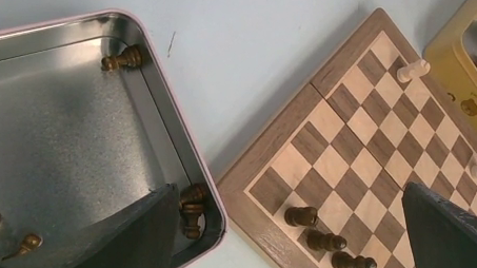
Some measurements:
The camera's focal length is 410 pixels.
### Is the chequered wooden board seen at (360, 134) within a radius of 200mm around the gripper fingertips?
No

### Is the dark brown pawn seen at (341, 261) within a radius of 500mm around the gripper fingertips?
Yes

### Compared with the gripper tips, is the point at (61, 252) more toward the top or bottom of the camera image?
Bottom

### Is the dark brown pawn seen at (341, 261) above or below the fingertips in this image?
Below

